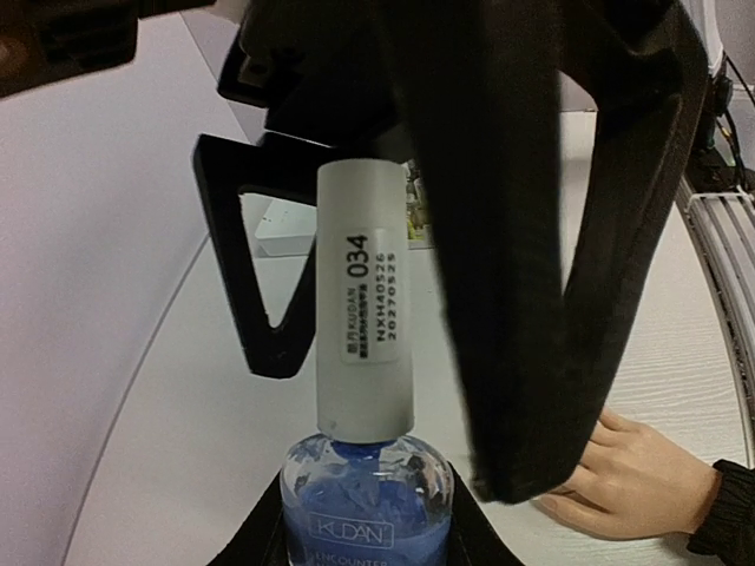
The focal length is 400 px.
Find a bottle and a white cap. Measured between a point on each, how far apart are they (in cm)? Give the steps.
Bottle: pixel (366, 489), depth ≈ 5.8 cm
White cap: pixel (366, 397), depth ≈ 6.0 cm
Gap across the image ≈ 1.5 cm
Depth gap = 6.0 − 5.8 = 0.2 cm
Straight-line distance = √(gap across the image² + depth gap²) = √(1.5² + 0.2²) = 1.5 cm
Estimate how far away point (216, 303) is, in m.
0.534
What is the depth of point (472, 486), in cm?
28.9
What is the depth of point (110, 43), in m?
0.065
